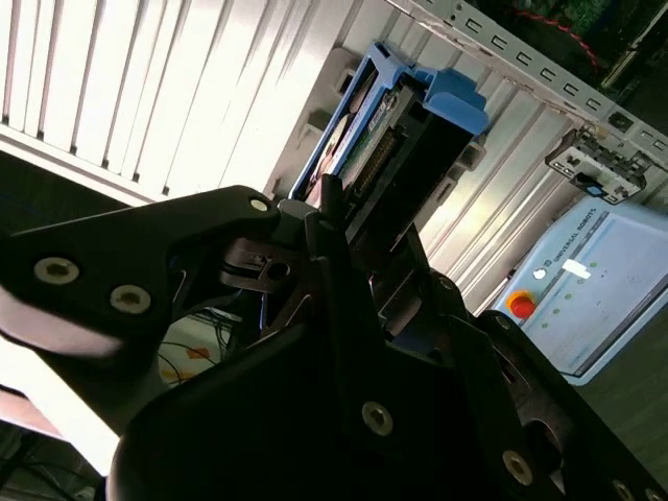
More than 130 mm between the camera and the spot at 297,430? Format: JSON -> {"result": false}
Okay, how far behind the spot at 165,406 does the spot at 522,403 sit? Measure in millimeters. Format: JSON -> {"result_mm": 44}
Say the depth of the spot at 613,353. Measure in millimeters. Format: JSON -> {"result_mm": 644}
Give me the direct distance from the spot at 522,403 to the spot at 165,406. Measure in millimeters. Format: JSON -> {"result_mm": 87}
Does the spot at 601,475 appear deeper in the image than the spot at 625,281? Format: JSON -> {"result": false}
What's the z-distance of the spot at 389,301 from the camera? Measure in millimeters. Format: JSON -> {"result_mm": 133}
Could you work out the distance between the spot at 601,475 and the spot at 613,353? Measure in millimeters. Format: JSON -> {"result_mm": 693}
